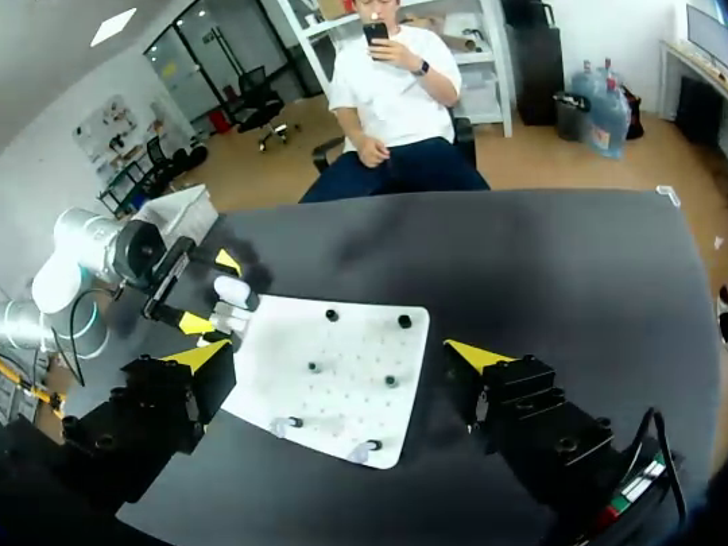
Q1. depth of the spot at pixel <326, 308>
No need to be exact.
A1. Approximately 32 centimeters.

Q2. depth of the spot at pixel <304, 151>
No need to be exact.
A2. Approximately 235 centimeters.

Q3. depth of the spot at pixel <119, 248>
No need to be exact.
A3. Approximately 26 centimeters.

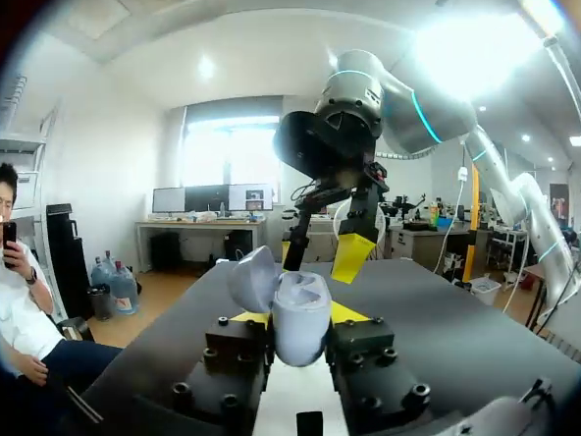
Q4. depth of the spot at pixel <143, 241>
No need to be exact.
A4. Approximately 232 centimeters.

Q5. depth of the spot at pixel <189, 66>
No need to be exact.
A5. Approximately 172 centimeters.

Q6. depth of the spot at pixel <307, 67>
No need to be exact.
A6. Approximately 200 centimeters.

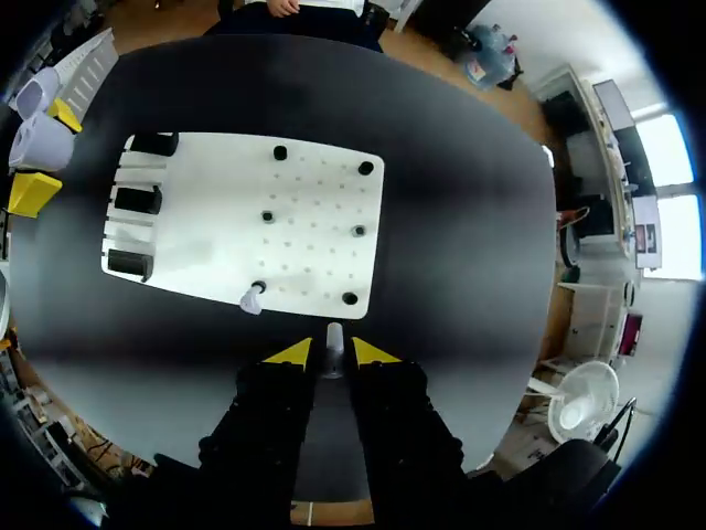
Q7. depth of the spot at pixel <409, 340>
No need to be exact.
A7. Approximately 23 centimeters.

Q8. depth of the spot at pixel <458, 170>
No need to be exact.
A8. Approximately 24 centimeters.

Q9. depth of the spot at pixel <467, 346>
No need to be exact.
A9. Approximately 25 centimeters.

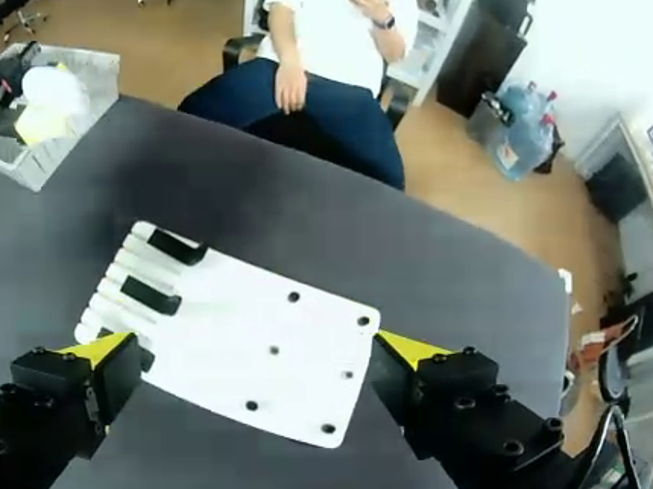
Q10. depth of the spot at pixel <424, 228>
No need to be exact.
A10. Approximately 43 centimeters.

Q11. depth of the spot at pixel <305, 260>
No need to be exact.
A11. Approximately 37 centimeters.

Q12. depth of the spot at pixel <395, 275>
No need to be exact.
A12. Approximately 39 centimeters.

